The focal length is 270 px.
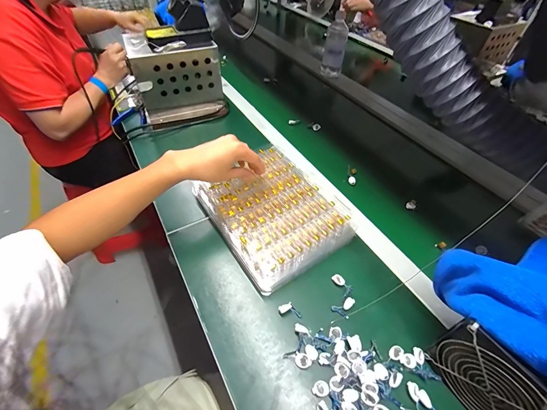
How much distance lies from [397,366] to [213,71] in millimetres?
715

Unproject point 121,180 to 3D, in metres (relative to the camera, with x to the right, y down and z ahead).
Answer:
(-0.227, -0.037, 0.410)

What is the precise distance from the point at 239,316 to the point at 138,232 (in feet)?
3.121

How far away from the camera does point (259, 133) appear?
742 mm

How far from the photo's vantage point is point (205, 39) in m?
0.667

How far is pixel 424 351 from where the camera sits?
360mm

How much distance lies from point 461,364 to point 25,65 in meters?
1.027

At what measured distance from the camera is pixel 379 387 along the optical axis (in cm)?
33.3

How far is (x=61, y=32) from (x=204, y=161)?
724 mm

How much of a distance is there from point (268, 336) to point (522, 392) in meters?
0.269

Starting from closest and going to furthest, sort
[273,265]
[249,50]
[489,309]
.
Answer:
1. [489,309]
2. [273,265]
3. [249,50]

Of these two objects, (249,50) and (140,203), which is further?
(249,50)

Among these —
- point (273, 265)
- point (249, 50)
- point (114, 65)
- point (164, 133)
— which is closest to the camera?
point (273, 265)

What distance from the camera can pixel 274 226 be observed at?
0.452m

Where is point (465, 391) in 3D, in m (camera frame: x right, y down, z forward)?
(0.222, 0.215, 0.318)

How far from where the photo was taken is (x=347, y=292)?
407 mm

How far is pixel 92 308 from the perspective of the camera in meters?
0.973

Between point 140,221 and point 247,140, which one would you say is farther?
point 140,221

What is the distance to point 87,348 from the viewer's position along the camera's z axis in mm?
935

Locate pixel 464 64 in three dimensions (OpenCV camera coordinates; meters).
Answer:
(0.221, -0.163, 0.317)

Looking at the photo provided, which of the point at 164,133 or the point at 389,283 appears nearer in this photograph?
the point at 389,283

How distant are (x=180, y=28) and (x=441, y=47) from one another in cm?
58.9

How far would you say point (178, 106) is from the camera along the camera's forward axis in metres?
0.734
